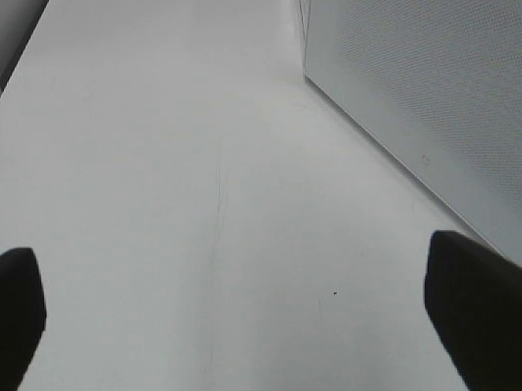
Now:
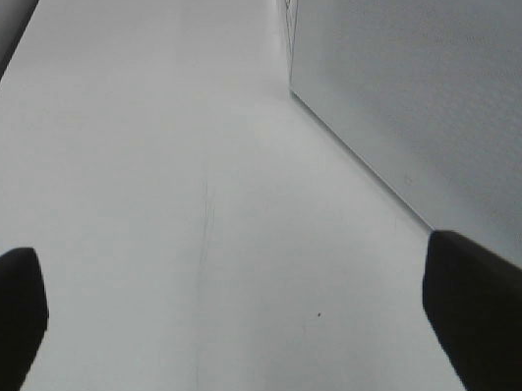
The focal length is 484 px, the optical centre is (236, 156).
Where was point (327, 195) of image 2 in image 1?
[342, 179]
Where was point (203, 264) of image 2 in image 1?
[216, 246]
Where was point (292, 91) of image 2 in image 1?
[306, 76]
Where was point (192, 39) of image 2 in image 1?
[204, 28]
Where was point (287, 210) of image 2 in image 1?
[301, 194]
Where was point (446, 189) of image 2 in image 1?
[465, 168]
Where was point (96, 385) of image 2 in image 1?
[111, 364]
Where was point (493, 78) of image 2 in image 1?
[514, 48]
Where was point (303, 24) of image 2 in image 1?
[317, 6]
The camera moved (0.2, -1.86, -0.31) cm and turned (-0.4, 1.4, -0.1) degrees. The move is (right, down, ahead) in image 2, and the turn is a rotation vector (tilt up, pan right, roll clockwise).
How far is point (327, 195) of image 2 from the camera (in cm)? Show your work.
Match in image 1: (342, 179)
Lens distortion: small
With the camera's turn undone = (342, 179) rotated by (0.4, -1.4, 0.1) degrees = (330, 176)
Disparity in y = 176 - 195 = -19 px
Pixels from centre = 176 - 156 = 20 px
Depth = (focal length · move down - pixels from centre · move ahead) / disparity = (484 · (-1.86) - 20 · (-0.31)) / (-19) = (-900.24 - (-6.2)) / (-19) = -894.04 / (-19) = 47.1 cm
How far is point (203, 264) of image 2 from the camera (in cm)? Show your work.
Match in image 1: (216, 246)
Lens distortion: small
With the camera's turn undone = (216, 246) rotated by (0.4, -1.4, 0.1) degrees = (204, 243)
Disparity in y = 243 - 264 = -21 px
Pixels from centre = 243 - 156 = 87 px
Depth = (focal length · move down - pixels from centre · move ahead) / disparity = (484 · (-1.86) - 87 · (-0.31)) / (-21) = (-900.24 - (-26.97)) / (-21) = -873.27 / (-21) = 41.6 cm
